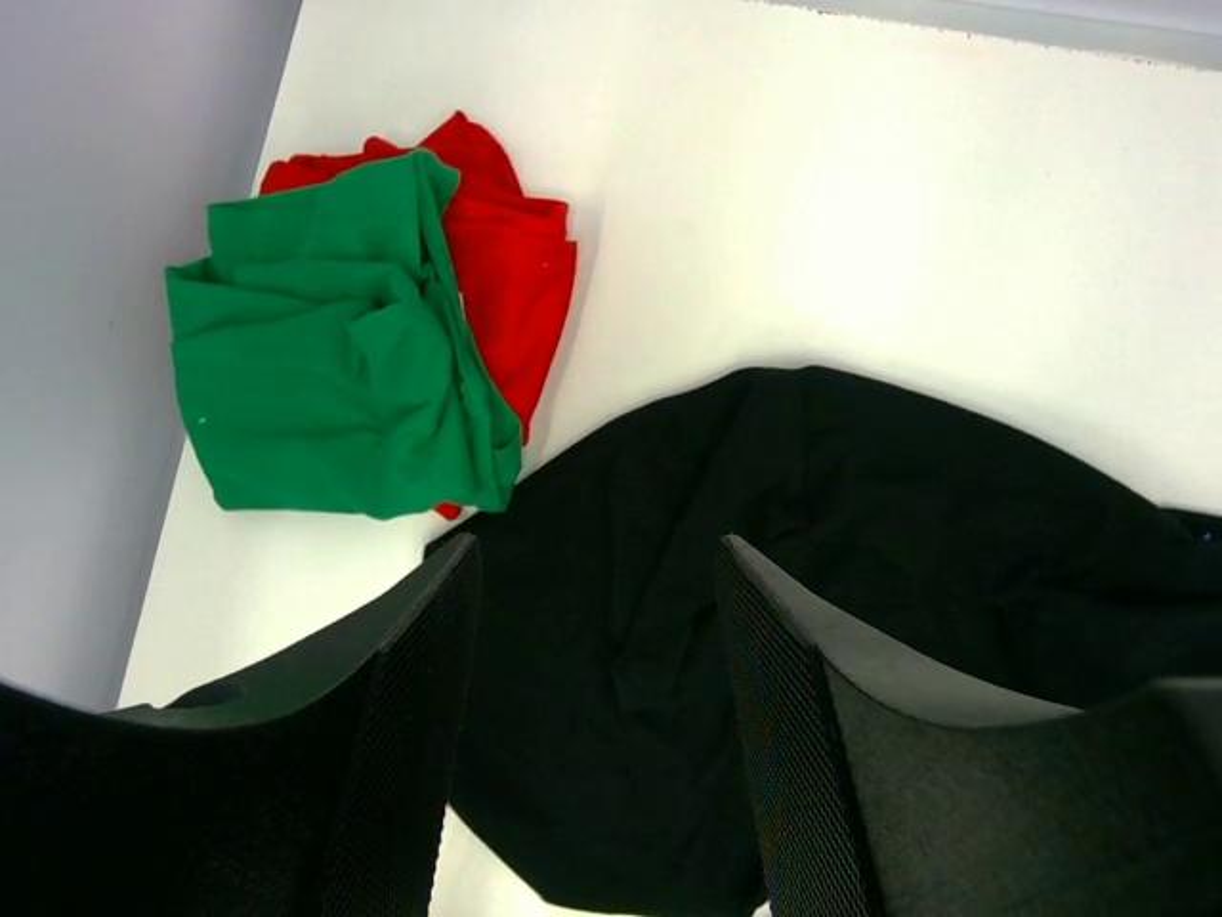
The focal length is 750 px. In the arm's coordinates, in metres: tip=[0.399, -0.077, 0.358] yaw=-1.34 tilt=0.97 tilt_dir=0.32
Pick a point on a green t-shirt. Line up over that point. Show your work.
Green t-shirt: at (335, 365)
Where the gripper would land: (667, 538)
Gap right in the picture ≈ -0.201 m
Gap up in the picture ≈ 0.106 m
Picture right, in the arm's axes = (cos(yaw), sin(yaw)) = (cos(-1.34), sin(-1.34)) = (0.229, -0.973)
Picture up, in the arm's axes = (-sin(yaw), cos(yaw)) = (0.973, 0.229)
Move = gap right × picture right + gap up × picture up = -0.201 × (0.229, -0.973) + 0.106 × (0.973, 0.229) = (0.057, 0.220) m
Target = tip + move = (0.399, -0.077) + (0.057, 0.220) = (0.456, 0.143) m
Distance to move = √(0.057² + 0.220²) = 0.227 m
Lined up to begin with (within 0.02 m)? 0.227 ≥ 0.02, so no
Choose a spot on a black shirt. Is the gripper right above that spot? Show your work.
Black shirt: at (860, 554)
Where the gripper would land: (667, 538)
Gap right in the picture ≈ 0.119 m
Gap up in the picture ≈ -0.010 m
Picture right, in the arm's axes = (cos(yaw), sin(yaw)) = (cos(-1.34), sin(-1.34)) = (0.229, -0.973)
Picture up, in the arm's axes = (-sin(yaw), cos(yaw)) = (0.973, 0.229)
Move = gap right × picture right + gap up × picture up = 0.119 × (0.229, -0.973) + (-0.010) × (0.973, 0.229) = (0.018, -0.118) m
Target = tip + move = (0.399, -0.077) + (0.018, -0.118) = (0.417, -0.195) m
Distance to move = √(0.018² + (-0.118)²) = 0.119 m
Lined up (within 0.02 m)? 0.119 ≥ 0.02, so no
